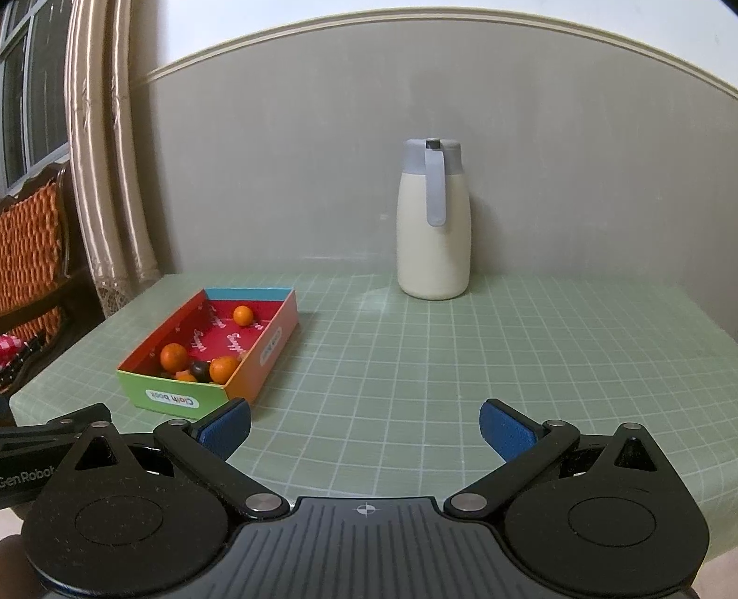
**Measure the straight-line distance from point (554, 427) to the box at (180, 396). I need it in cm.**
35.2

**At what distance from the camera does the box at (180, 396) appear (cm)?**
32.1

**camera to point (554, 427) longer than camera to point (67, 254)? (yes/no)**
no

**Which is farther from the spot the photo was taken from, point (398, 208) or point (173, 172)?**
point (173, 172)

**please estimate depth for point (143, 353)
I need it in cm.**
37.7

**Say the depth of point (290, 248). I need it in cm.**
74.9

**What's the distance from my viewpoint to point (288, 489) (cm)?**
25.7

